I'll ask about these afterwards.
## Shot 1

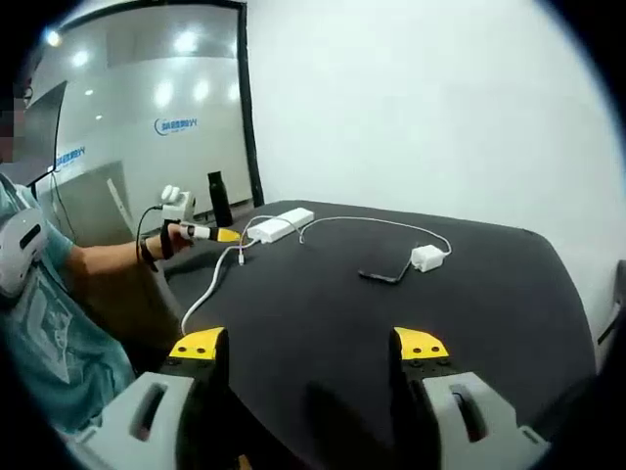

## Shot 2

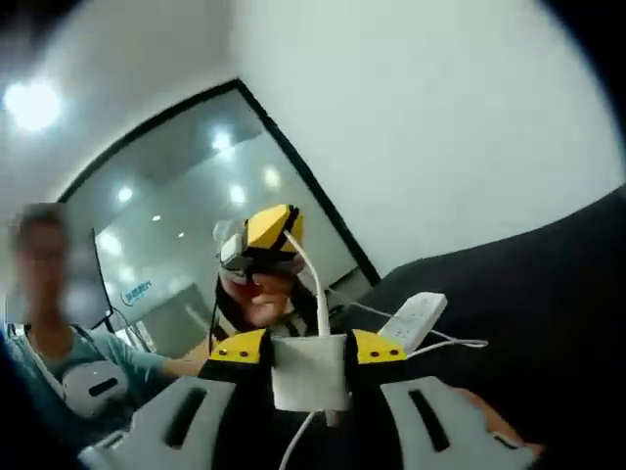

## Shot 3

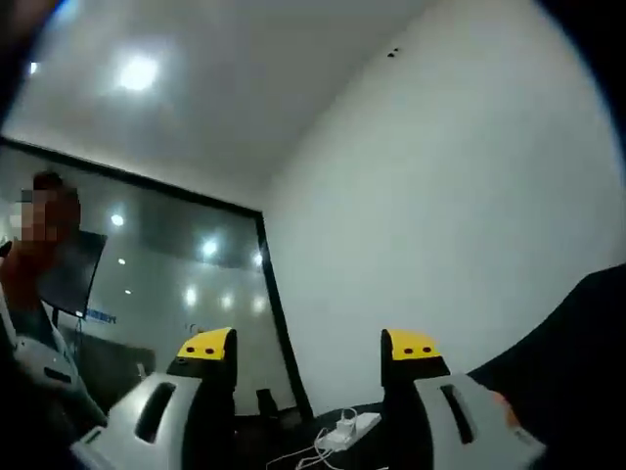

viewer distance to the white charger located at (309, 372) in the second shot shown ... 7.8 cm.
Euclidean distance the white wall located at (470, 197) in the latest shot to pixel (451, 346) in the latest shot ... 52.7 cm.
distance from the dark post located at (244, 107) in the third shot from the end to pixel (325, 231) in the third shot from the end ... 96.9 cm.
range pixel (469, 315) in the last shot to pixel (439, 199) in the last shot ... 44.3 cm.
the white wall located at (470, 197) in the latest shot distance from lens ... 57.5 cm.
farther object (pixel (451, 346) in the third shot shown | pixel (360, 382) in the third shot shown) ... Pixel (360, 382) in the third shot shown.
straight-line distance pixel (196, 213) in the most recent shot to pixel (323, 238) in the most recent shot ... 93.9 cm.
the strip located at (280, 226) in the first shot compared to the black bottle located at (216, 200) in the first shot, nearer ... The strip.
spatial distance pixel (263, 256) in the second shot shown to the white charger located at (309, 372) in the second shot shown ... 12.4 cm.
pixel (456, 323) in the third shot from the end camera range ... 19.7 cm.
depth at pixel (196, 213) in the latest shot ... 132.3 cm.
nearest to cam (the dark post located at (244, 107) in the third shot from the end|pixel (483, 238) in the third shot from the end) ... Pixel (483, 238) in the third shot from the end.
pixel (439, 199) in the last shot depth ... 67.7 cm.
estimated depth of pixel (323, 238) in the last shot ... 110.7 cm.
